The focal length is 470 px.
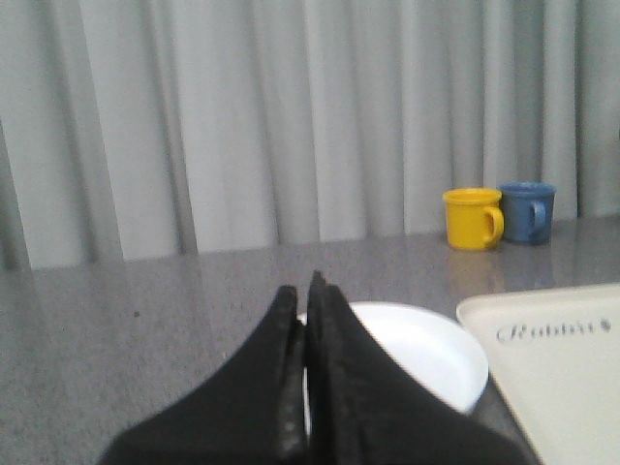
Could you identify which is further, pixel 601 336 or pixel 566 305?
pixel 566 305

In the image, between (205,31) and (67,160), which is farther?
(67,160)

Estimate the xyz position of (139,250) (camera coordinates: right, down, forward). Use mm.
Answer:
(-271, 62, 753)

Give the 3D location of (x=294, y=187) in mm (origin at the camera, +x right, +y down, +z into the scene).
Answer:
(-25, -37, 741)

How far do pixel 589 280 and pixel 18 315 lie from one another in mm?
663

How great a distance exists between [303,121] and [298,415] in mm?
666

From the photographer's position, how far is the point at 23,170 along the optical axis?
719mm

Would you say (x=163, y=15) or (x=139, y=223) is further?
(x=139, y=223)

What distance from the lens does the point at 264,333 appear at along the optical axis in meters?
0.095

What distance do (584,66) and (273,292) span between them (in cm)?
54.1

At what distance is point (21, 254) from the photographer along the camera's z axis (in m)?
0.771

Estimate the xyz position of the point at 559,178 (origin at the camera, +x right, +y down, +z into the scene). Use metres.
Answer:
(0.370, -0.048, 0.713)

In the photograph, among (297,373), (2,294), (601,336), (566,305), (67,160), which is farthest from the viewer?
(67,160)

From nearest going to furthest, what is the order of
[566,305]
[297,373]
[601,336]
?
[297,373]
[601,336]
[566,305]

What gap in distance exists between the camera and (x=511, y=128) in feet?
2.312

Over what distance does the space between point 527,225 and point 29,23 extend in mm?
742

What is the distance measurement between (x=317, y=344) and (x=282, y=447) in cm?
4.4

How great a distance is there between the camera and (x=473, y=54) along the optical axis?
69.5 centimetres

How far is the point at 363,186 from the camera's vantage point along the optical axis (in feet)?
2.422

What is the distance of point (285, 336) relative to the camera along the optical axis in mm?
92

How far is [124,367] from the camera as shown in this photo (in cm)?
43.6

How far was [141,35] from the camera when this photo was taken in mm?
687

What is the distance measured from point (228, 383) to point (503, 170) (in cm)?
71.5
